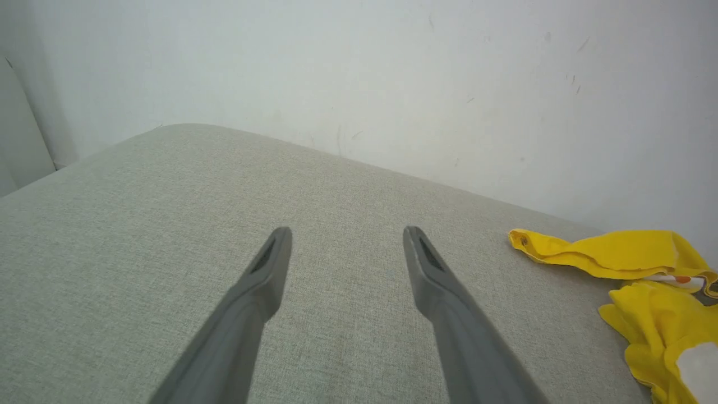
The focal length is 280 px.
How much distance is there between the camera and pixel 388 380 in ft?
0.57

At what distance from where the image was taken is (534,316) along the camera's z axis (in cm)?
23.5

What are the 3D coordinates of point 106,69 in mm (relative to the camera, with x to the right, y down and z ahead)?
(-562, -285, 595)

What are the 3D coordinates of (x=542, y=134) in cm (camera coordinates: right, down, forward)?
(36.4, -11.9, 52.7)

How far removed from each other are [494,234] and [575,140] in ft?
1.18

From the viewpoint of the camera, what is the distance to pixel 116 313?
174 mm

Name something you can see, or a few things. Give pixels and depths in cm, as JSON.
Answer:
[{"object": "pale wall", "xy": [392, 72], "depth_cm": 51.5}, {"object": "garment", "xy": [640, 264], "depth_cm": 25.5}]

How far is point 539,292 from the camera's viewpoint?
26.2cm

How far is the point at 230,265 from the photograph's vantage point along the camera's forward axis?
217mm

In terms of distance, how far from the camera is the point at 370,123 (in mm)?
572

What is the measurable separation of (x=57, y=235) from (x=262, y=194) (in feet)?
0.55

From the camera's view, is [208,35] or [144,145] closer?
[144,145]

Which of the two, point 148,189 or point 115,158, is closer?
point 148,189

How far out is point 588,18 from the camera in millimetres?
422

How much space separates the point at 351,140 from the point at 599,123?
47.8 cm

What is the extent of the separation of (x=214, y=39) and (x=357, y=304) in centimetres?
57.7

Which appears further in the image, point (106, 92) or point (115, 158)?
point (106, 92)

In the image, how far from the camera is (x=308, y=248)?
24.7 cm
